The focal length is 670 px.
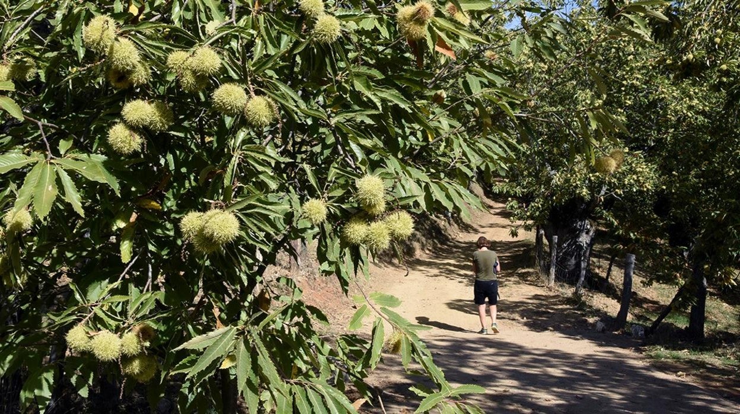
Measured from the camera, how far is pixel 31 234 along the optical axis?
3279 mm

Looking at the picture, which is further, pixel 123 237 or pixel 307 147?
pixel 307 147

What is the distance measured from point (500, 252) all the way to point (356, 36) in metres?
20.1

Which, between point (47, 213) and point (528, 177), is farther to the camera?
point (528, 177)

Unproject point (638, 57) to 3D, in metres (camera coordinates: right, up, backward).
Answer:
(5.45, 3.04, -13.63)

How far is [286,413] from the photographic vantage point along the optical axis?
2.53 meters

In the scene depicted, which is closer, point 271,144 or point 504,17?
point 271,144

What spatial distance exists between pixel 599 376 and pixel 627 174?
5.93m

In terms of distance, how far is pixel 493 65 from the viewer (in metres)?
4.04

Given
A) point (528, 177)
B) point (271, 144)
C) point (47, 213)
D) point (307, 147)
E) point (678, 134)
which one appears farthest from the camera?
point (528, 177)

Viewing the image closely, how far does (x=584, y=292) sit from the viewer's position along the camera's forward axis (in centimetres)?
1531

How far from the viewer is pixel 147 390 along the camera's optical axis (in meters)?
3.20

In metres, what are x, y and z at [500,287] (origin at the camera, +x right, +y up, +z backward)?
(3.16, -1.96, -16.28)

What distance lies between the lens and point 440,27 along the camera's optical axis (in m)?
2.88

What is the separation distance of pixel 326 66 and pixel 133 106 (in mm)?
819

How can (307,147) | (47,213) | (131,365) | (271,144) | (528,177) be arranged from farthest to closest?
(528,177), (307,147), (271,144), (131,365), (47,213)

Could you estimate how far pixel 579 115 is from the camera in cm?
363

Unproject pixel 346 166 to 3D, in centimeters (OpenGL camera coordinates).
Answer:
(-10, 17, -281)

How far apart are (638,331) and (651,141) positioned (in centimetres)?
442

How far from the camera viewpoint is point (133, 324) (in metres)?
2.69

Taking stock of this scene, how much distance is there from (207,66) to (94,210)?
109cm

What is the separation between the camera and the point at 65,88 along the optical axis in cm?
323

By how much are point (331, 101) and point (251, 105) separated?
2.66 ft
